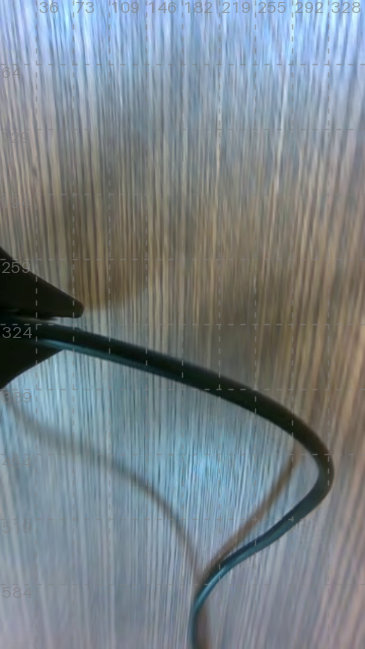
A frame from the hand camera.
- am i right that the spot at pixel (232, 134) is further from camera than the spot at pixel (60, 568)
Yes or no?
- no
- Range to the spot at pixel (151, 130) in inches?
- about 3.3 inches
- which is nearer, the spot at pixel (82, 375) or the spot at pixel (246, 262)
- the spot at pixel (246, 262)
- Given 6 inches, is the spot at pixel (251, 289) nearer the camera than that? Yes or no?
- yes
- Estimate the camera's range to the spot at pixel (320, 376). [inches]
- about 3.7 inches
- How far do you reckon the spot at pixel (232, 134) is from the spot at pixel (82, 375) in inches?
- about 3.4 inches
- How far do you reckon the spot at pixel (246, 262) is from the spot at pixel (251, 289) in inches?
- about 0.3 inches
